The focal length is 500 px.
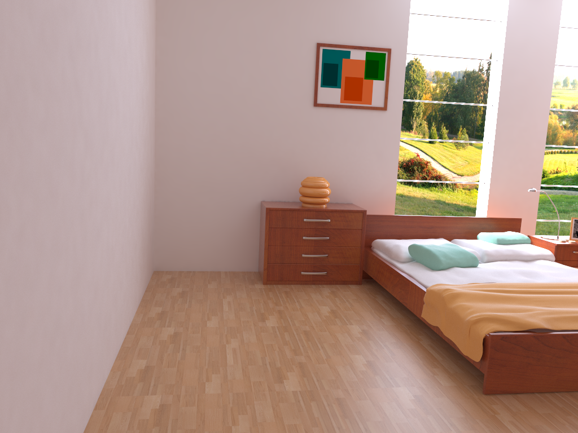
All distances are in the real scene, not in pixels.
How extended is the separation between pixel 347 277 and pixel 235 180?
1.24 meters

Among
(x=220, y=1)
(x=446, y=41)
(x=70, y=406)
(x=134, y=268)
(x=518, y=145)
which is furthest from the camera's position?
(x=446, y=41)

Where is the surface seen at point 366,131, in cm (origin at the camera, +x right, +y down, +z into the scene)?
(67, -74, 433)

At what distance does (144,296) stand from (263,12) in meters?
2.42

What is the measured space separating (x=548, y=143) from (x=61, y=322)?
653 cm

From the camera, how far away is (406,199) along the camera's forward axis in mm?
6685

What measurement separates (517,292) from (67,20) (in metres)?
2.61

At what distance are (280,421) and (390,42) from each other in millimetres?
3320

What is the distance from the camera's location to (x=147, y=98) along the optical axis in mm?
3533

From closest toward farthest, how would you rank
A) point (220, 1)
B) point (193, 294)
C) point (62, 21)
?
point (62, 21)
point (193, 294)
point (220, 1)

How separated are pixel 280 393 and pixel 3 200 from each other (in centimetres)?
154

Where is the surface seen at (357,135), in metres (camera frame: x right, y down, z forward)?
(0.59, -0.70, 4.33)

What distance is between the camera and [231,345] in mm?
2766

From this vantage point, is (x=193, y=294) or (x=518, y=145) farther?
(x=518, y=145)

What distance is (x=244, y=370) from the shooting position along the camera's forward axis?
8.12 feet

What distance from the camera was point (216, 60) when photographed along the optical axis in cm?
405

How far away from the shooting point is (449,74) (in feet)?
21.2

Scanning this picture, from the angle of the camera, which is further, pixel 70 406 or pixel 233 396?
pixel 233 396

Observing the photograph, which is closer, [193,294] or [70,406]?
[70,406]

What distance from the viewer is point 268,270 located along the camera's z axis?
3969 mm

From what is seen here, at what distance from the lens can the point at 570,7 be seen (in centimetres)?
625

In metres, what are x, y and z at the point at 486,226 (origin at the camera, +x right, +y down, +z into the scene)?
(1.72, 0.09, 4.36)

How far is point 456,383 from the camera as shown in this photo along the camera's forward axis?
8.03 ft
